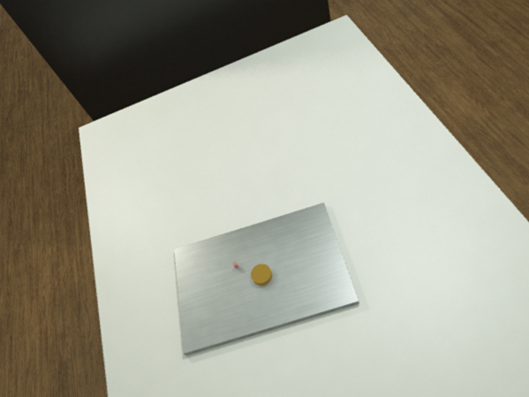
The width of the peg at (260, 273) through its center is 24 mm.
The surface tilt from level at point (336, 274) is 0°.
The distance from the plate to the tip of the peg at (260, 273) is 7 mm.
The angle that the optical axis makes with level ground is 54°.
